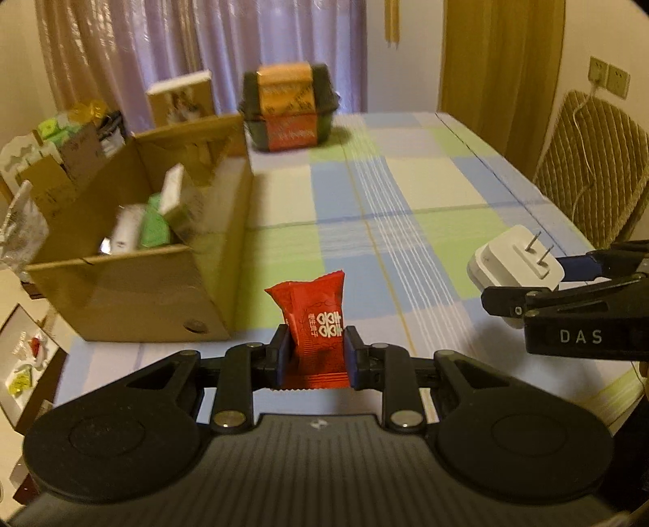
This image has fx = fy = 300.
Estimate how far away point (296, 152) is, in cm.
60.3
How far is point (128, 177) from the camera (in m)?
0.431
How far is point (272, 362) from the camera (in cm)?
10.5
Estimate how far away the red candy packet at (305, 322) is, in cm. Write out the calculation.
True size ≈ 5.5 cm
Edges: (304, 282), (309, 388)
Size in pixels = √((309 - 304)² + (388 - 282)²) = 106 px
Distance = focal length × true size / size in pixels = 300 × 5.5 / 106 = 15.6 cm
